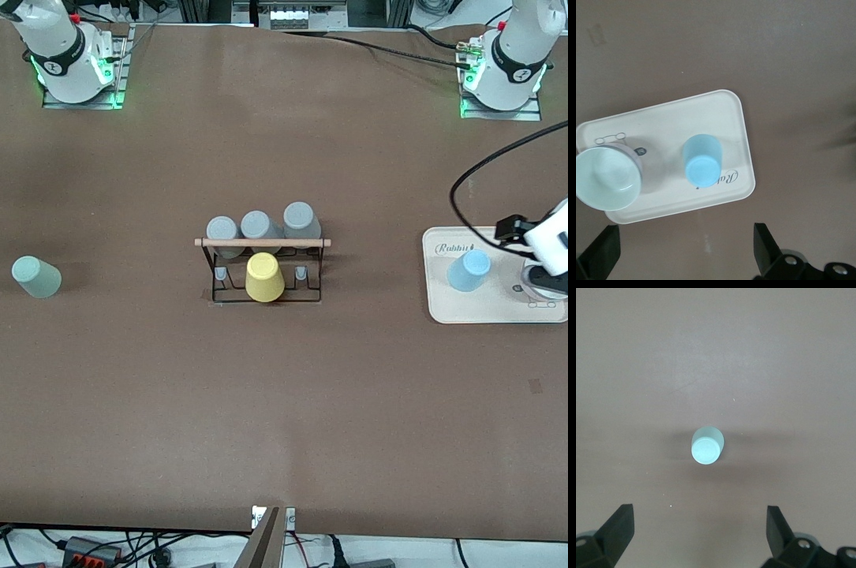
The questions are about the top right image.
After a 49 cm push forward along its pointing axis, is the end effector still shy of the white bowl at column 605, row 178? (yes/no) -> No
